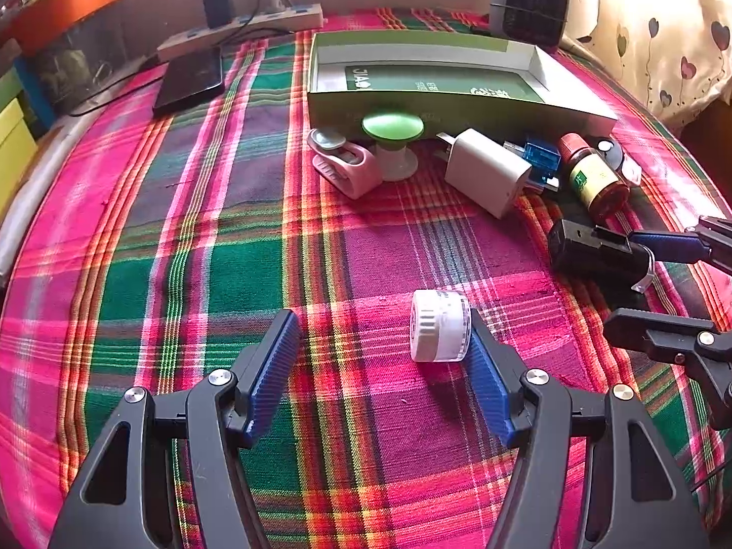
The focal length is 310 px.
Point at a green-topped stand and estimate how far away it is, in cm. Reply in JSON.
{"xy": [393, 129], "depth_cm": 15.6}
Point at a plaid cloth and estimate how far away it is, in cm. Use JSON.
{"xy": [170, 236], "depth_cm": 14.7}
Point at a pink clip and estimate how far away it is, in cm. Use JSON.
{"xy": [345, 163], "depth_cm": 15.2}
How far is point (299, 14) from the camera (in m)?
0.346
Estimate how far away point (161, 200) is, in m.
0.163
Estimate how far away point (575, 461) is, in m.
0.085
